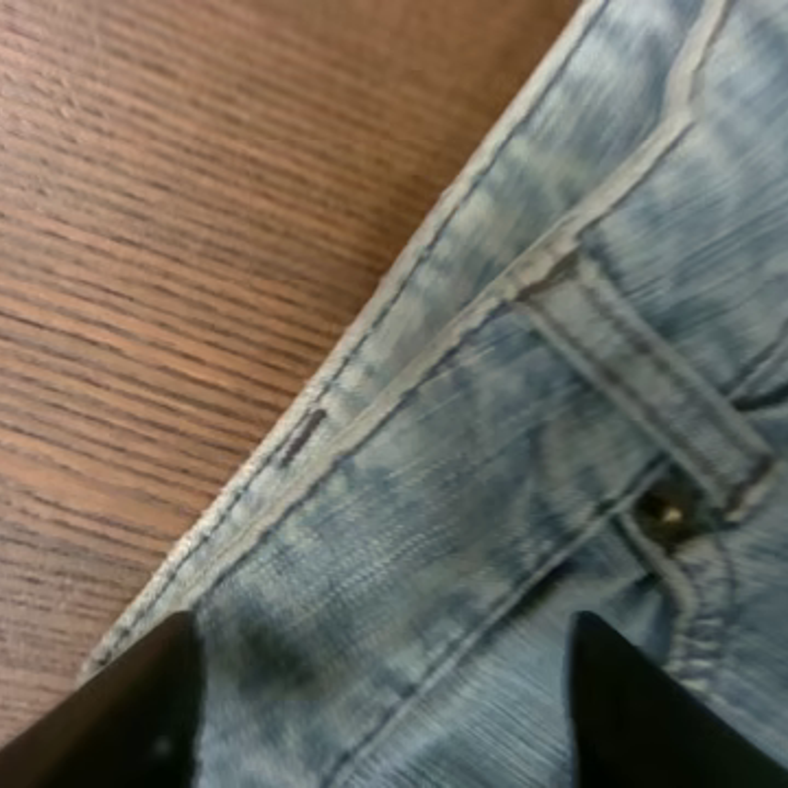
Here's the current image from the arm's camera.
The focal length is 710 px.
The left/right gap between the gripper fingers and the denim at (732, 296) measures 5 centimeters to the right.
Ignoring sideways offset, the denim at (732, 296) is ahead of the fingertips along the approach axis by 4 centimeters.
